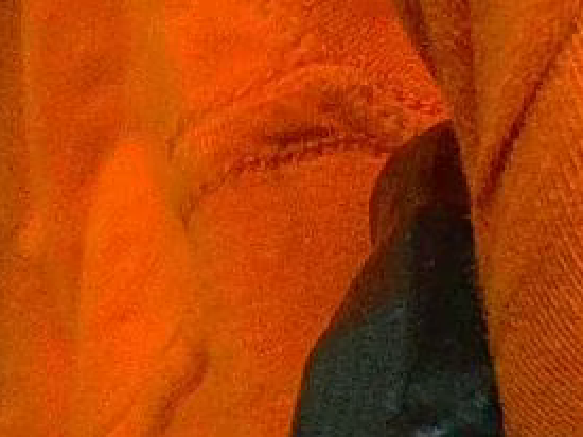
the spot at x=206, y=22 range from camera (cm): 10.7
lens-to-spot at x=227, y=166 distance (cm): 10.7
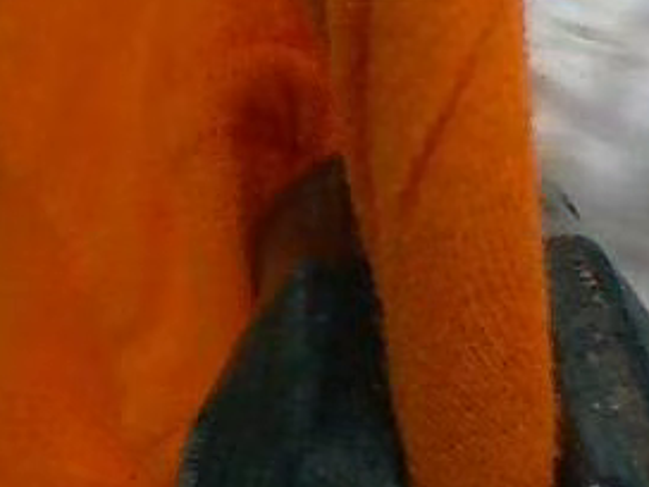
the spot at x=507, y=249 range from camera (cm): 5.8
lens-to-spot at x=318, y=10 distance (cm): 6.7
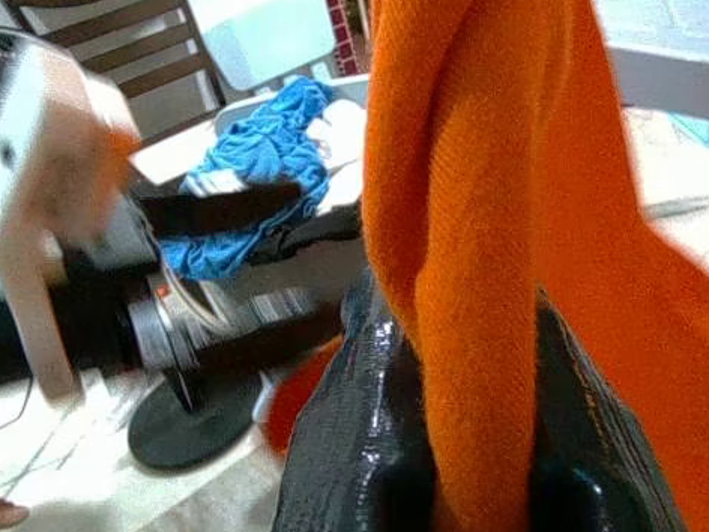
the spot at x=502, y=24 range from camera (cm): 5.8
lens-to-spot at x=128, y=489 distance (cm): 120.1
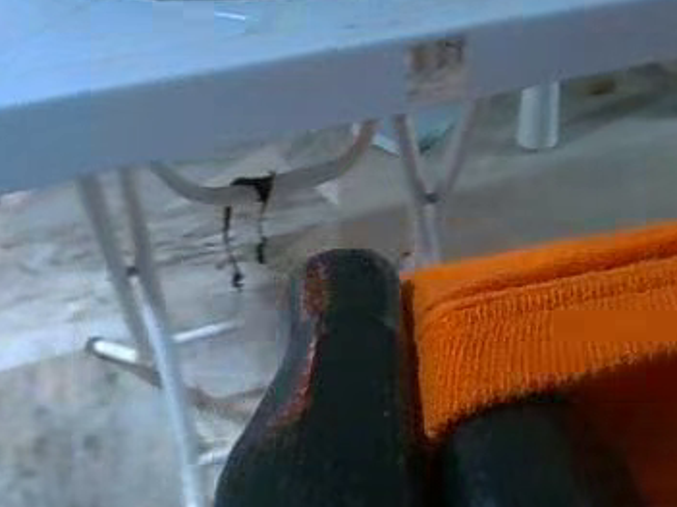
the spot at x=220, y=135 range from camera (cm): 37.0
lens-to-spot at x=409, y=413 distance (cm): 6.3
